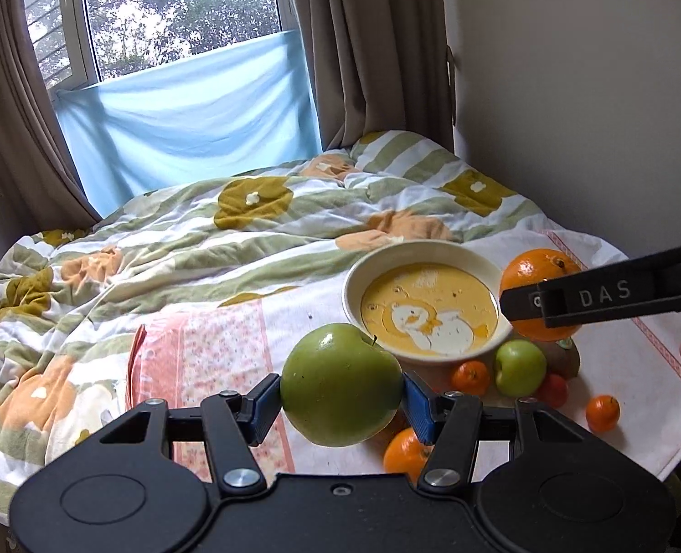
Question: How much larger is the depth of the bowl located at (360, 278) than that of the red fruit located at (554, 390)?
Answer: Around 0.160 m, I think.

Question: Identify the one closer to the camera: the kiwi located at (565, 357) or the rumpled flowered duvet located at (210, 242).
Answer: The kiwi is nearer.

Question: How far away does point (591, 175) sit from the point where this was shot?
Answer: Around 0.803 m.

